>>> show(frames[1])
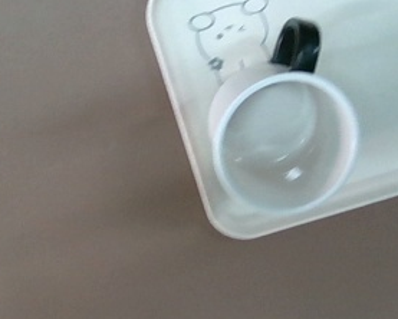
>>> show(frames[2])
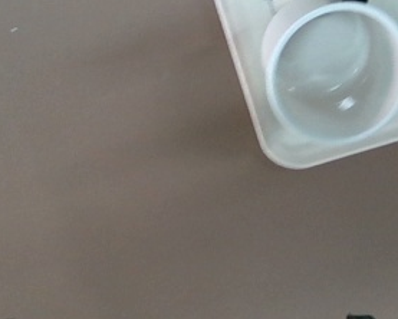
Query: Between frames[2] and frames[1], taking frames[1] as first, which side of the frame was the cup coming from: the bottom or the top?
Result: the bottom
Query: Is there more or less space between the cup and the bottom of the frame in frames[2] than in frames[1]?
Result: more
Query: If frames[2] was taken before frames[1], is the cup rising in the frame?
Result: no
